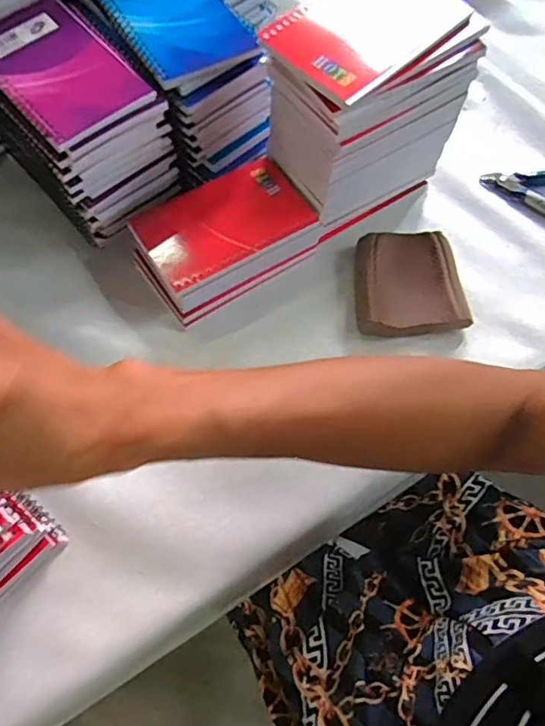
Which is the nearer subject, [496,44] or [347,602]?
[347,602]

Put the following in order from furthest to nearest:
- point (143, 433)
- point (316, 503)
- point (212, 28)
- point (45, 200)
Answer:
point (45, 200) → point (212, 28) → point (316, 503) → point (143, 433)

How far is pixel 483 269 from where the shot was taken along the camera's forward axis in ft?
1.597

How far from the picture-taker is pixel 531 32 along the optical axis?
0.635m

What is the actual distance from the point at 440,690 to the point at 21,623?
0.951ft

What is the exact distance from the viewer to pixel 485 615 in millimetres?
410

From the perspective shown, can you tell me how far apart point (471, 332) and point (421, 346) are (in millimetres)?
42

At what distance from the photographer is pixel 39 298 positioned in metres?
0.448

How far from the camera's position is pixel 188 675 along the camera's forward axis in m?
1.051

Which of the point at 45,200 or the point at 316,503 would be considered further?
the point at 45,200

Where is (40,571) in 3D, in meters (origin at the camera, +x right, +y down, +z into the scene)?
(-0.153, 0.138, 0.355)

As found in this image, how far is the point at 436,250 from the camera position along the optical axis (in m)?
0.470

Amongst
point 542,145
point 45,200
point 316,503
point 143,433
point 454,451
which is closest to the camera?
point 143,433

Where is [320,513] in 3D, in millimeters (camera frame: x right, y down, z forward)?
(35, 108, 390)

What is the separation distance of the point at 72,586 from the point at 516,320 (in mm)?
392

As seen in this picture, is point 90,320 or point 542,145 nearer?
point 90,320

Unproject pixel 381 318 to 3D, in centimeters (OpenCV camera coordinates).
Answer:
(8.4, -3.3, 43.3)

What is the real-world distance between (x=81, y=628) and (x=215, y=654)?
831mm

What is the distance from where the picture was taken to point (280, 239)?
1.463 ft

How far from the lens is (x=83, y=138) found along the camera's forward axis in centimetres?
39.1

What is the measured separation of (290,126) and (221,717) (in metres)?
1.066

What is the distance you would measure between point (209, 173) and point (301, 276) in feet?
0.387

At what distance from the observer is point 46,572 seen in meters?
0.355
